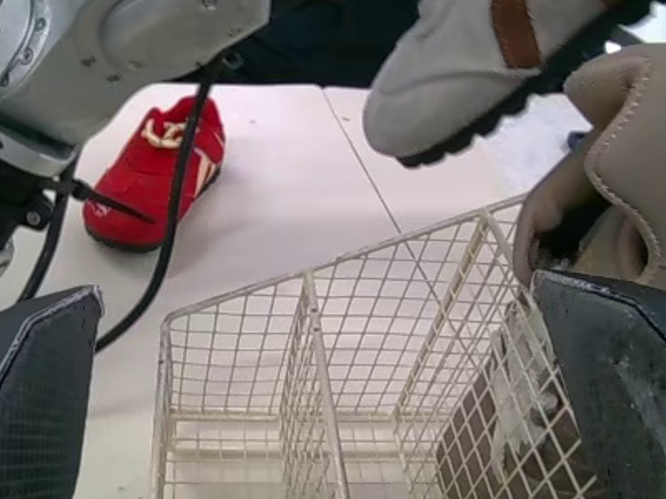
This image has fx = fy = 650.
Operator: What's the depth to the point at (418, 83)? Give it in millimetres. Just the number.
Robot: 219
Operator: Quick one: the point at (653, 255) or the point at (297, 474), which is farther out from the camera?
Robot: point at (297, 474)
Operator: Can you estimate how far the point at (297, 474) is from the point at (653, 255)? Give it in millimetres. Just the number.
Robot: 243
